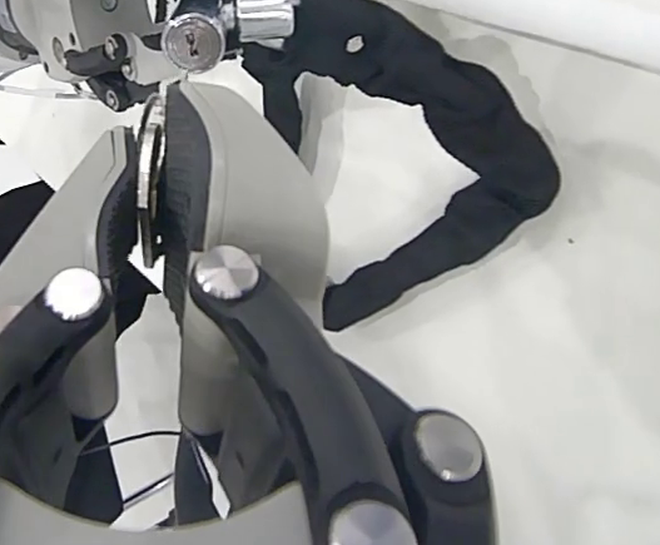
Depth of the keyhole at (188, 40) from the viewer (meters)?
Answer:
0.183
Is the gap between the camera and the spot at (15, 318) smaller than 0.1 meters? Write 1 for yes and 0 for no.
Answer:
1
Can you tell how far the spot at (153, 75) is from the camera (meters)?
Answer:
0.207
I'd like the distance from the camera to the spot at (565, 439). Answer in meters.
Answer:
0.293
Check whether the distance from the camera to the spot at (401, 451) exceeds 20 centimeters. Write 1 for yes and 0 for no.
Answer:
0
